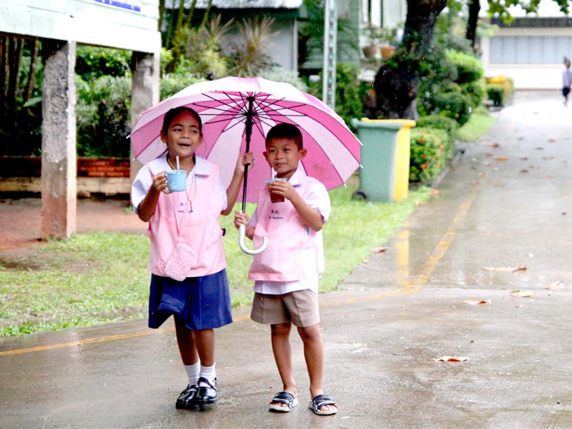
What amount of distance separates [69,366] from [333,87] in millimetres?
9444

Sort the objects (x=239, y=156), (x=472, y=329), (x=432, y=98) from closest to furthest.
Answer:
(x=239, y=156), (x=472, y=329), (x=432, y=98)

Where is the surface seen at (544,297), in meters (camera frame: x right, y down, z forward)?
(2.22, 0.71, 7.51)

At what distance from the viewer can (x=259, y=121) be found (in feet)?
15.7

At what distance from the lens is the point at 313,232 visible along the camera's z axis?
175 inches

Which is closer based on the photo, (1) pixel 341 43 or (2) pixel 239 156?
(2) pixel 239 156

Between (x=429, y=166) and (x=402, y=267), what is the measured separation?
6.02 meters

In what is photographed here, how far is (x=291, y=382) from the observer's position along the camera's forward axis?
14.8 ft

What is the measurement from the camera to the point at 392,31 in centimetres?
2787

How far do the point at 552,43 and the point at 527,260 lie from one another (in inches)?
1601

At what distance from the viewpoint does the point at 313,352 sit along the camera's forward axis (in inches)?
173

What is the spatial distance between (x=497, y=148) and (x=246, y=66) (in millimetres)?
6121

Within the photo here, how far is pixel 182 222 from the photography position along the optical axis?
14.1 feet

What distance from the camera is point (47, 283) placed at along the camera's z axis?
7.95 meters

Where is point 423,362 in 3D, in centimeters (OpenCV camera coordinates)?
(85, 92, 544)

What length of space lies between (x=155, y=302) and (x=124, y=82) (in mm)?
10720

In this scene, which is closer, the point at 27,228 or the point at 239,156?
the point at 239,156

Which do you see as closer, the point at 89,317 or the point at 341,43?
the point at 89,317

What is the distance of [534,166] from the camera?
17.0 metres

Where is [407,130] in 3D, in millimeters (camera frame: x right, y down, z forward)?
(1836, -1278, 13269)

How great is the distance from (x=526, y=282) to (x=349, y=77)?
15.0 meters

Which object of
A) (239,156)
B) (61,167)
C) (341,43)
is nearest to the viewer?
(239,156)

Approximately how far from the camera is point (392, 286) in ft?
26.4
